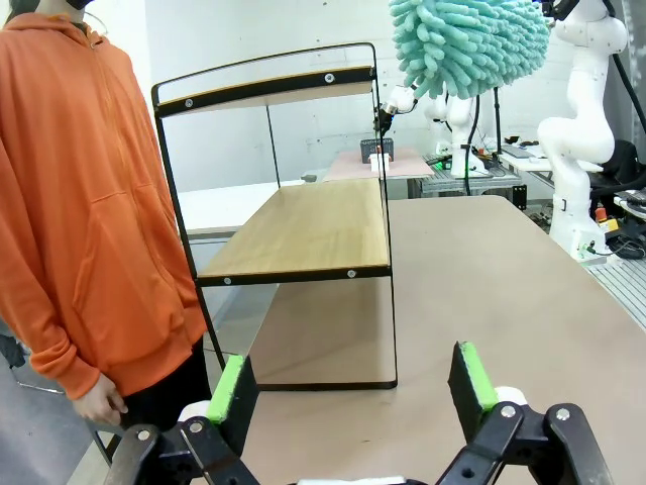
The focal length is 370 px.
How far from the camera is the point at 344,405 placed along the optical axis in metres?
0.386

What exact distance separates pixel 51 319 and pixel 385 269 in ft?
1.464

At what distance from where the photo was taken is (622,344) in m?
0.375

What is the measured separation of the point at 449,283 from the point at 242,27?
3.543 metres

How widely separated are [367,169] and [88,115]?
1779 mm

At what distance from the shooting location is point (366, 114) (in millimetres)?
3416

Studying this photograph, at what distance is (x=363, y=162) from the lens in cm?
225.5

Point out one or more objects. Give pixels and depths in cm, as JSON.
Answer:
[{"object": "orange hoodie", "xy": [91, 202], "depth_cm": 45.3}]

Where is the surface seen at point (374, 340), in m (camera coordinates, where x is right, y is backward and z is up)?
(0.072, -0.497, -0.128)

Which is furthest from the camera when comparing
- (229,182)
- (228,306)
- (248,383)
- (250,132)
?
(250,132)

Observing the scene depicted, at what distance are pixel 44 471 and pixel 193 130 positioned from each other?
205.5cm

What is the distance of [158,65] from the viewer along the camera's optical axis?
5.842 feet

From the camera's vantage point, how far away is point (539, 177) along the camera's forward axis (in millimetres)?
1845

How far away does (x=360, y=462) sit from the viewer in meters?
0.312

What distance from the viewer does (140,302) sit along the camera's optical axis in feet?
1.712

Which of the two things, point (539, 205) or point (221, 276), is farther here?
point (539, 205)

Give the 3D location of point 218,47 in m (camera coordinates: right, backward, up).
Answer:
(-0.881, -2.659, 1.674)

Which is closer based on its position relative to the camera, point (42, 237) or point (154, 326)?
point (42, 237)
